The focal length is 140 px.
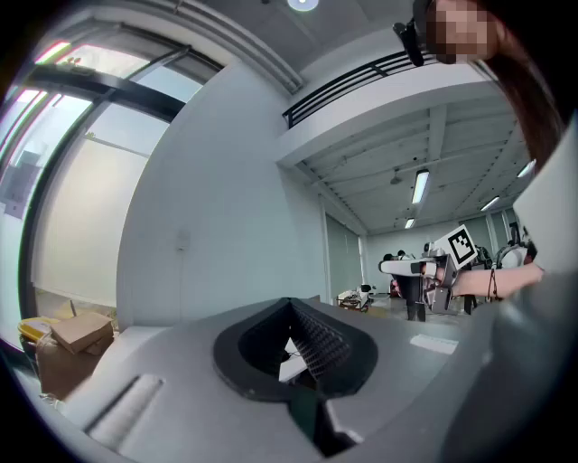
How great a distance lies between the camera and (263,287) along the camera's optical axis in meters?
1.163

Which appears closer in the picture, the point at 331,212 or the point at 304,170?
the point at 304,170

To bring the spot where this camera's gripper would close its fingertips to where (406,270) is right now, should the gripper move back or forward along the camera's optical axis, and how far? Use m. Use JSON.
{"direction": "forward", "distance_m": 0.083}

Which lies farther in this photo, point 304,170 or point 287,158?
point 304,170

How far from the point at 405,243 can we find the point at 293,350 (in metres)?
5.635

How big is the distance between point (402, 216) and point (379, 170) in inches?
111.54

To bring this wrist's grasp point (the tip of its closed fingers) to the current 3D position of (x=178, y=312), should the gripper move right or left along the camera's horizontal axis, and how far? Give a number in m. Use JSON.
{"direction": "left", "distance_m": 0.704}

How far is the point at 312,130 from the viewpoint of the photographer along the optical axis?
1359 mm

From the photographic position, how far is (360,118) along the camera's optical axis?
3.454ft

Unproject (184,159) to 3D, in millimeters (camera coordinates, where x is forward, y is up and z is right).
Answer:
(824, 535, -814)

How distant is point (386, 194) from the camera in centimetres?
274.3

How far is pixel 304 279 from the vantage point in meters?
1.647

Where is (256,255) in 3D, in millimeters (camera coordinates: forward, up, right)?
(1185, -240, -306)

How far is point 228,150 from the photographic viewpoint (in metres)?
1.153

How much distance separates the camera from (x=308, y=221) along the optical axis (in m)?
2.000

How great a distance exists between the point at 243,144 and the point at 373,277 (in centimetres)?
538.3

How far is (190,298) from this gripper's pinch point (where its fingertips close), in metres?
0.972

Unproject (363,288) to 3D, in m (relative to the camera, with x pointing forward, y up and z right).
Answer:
(4.053, -2.045, 2.491)

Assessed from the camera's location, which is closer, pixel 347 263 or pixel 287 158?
pixel 287 158

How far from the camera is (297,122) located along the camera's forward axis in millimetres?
1880

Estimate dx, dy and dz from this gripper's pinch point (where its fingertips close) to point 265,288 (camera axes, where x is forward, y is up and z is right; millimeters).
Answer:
(1074, -495, -230)

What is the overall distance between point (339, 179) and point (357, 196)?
835 mm

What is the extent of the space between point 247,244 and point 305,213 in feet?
3.566

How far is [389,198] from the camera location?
287.2cm

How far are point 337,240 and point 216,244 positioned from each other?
292.2 centimetres

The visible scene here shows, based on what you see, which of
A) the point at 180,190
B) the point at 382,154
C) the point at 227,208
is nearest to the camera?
the point at 180,190

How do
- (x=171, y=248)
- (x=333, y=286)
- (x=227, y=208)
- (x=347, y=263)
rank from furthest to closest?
(x=347, y=263), (x=333, y=286), (x=227, y=208), (x=171, y=248)
